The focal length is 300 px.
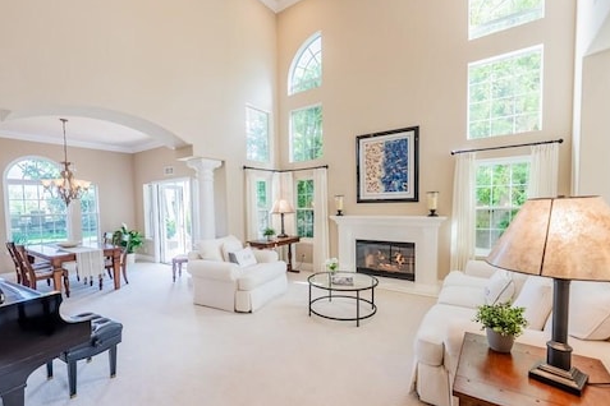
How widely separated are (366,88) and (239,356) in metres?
4.70

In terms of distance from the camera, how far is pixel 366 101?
216 inches

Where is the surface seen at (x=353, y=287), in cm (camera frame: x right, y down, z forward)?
(53, 98, 346)

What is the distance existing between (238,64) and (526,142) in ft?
15.5

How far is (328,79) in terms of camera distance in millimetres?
5912

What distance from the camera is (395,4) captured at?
17.3 ft

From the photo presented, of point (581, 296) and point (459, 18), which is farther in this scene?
point (459, 18)

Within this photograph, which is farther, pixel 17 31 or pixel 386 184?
pixel 386 184

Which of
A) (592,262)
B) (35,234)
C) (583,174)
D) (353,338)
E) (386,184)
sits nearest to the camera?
(592,262)

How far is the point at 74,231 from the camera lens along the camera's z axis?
6727mm

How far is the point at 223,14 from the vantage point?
542 centimetres

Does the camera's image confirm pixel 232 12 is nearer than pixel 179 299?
No

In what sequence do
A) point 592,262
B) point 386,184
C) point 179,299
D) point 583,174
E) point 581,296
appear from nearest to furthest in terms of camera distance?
point 592,262
point 581,296
point 583,174
point 179,299
point 386,184

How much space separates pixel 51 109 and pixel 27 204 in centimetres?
430

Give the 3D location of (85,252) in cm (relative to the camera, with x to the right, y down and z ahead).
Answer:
(-349, 78, 450)

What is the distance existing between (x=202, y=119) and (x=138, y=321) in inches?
125

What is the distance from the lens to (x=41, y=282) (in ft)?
17.7

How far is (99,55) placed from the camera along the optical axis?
3.73 metres

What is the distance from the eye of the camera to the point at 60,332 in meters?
1.60

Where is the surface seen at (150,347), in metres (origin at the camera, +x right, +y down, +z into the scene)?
(-1.55, 1.44, 2.82)

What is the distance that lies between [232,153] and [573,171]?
4809mm

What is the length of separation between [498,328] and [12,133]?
8462mm

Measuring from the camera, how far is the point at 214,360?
2.59 m
